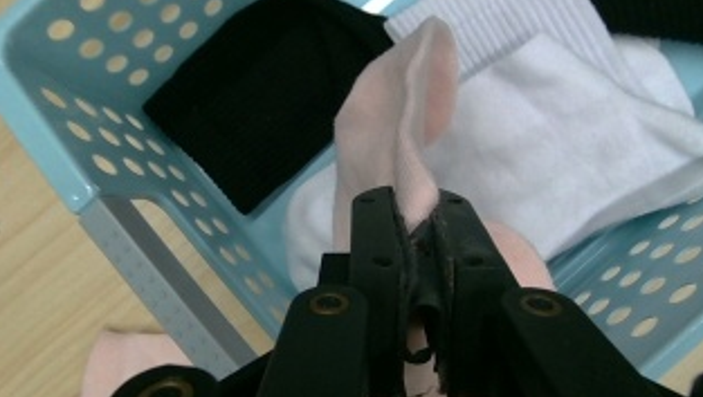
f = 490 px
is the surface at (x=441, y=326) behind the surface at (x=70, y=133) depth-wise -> no
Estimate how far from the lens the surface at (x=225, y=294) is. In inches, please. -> The depth is 9.0 in.
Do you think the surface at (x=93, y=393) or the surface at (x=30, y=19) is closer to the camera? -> It looks like the surface at (x=30, y=19) is nearer.
